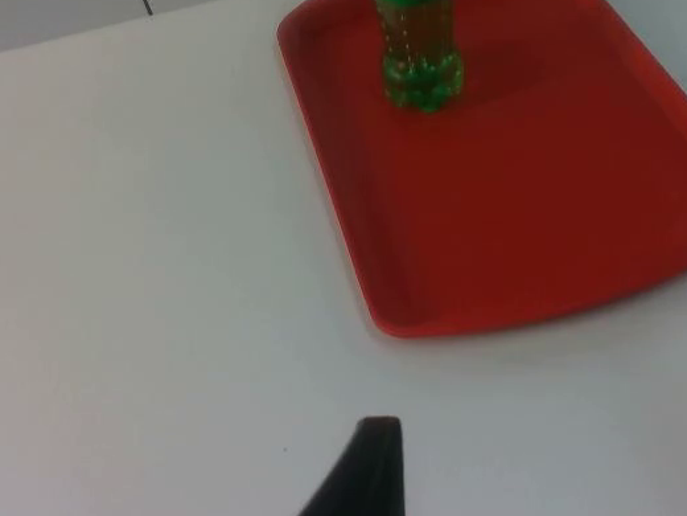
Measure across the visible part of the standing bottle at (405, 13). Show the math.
Physical size ≈ 5.0 cm
Edge pixels: (378, 16), (453, 9)
Size in pixels = √((453 − 378)² + (16 − 9)²) = 75 px
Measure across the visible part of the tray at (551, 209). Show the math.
Physical size ≈ 25.8 cm
Edge pixels: (327, 190), (667, 74)
Size in pixels = √((667 − 327)² + (190 − 74)²) = 359 px
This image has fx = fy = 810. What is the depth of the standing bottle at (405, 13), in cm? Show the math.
Depth = focal length × physical size ÷ size in pixels = 810 × 5.0 ÷ 75 = 54.0 cm
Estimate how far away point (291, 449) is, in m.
0.438
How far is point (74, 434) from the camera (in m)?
0.455
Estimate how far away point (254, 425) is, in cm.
44.8
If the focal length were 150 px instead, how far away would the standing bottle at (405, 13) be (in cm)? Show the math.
Depth = focal length × physical size ÷ size in pixels = 150 × 5.0 ÷ 75 = 10.0 cm
